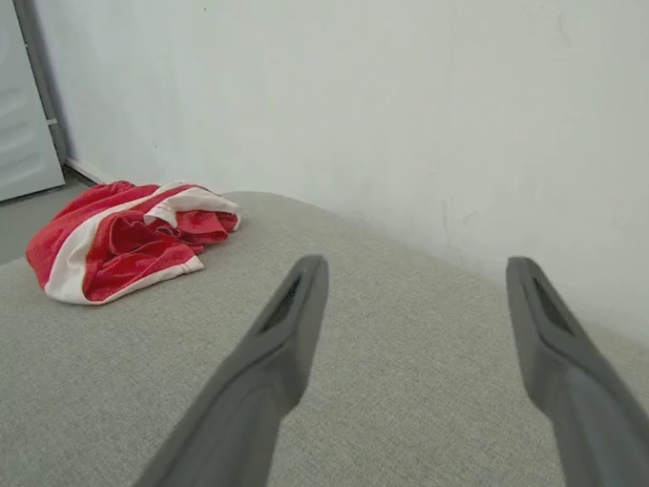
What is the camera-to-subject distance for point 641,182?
39.9cm

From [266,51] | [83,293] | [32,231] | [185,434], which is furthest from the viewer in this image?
[32,231]

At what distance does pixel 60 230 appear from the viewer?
469 mm

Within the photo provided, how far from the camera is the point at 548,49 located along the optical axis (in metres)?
0.426

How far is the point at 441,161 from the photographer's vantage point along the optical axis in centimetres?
58.1

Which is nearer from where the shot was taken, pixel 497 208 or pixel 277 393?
pixel 277 393

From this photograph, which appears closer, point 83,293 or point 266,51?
point 83,293

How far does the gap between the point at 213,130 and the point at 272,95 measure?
227 mm

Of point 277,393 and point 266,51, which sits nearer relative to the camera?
point 277,393

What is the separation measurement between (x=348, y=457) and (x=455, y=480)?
0.060 metres

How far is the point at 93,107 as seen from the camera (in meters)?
1.425

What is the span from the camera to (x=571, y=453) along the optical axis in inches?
2.57

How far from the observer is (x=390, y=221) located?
0.693 metres

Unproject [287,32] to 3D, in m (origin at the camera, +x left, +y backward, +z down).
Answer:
(0.053, -0.713, -0.311)

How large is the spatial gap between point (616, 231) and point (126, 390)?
1.475ft

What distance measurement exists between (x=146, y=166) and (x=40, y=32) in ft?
2.004

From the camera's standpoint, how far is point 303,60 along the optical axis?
0.709 metres

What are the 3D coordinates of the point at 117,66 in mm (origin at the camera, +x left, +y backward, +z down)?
(476, -1201, -415)

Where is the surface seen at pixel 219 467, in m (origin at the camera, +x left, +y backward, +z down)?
(0.014, -0.068, 0.031)

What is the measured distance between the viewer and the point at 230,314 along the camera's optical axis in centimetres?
39.2

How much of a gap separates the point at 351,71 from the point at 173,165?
0.660 m

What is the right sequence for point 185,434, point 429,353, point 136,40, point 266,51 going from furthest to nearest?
1. point 136,40
2. point 266,51
3. point 429,353
4. point 185,434

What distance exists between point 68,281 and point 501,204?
439 millimetres
